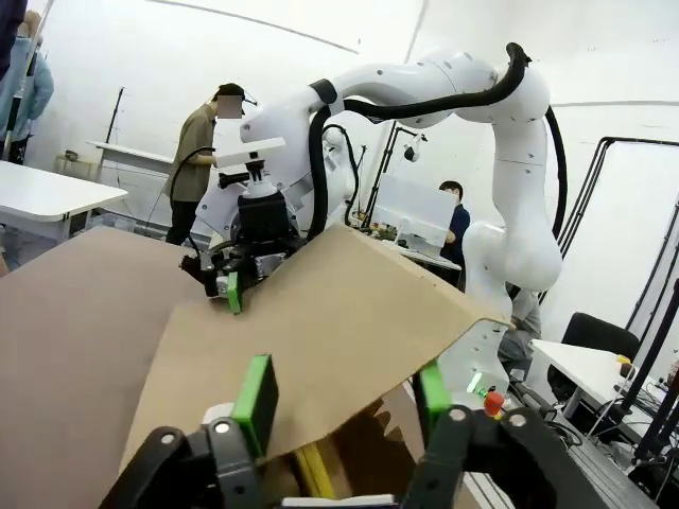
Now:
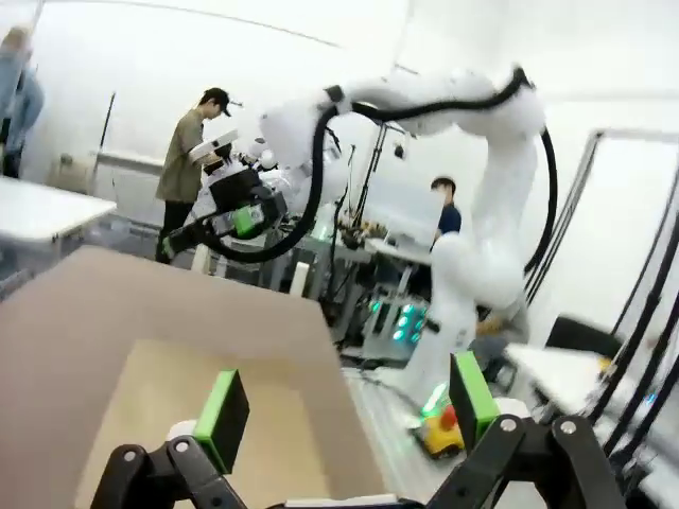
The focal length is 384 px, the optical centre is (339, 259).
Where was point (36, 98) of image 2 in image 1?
[45, 87]
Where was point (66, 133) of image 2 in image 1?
[72, 128]
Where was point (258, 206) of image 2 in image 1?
moved
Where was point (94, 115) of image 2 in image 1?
[102, 109]
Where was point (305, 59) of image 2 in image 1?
[314, 60]
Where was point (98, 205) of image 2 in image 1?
[105, 191]
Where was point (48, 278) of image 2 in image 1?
[59, 251]
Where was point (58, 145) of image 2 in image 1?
[64, 139]
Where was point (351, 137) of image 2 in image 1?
[362, 137]
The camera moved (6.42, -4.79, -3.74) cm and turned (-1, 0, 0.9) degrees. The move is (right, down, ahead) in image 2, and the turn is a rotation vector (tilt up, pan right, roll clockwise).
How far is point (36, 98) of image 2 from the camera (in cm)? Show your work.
In image 1: (45, 87)
Lens distortion: too large to triangulate
Depth ~ 161.6 cm
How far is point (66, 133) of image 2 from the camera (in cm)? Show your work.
In image 1: (72, 128)
Lens distortion: too large to triangulate
Depth ~ 328.6 cm
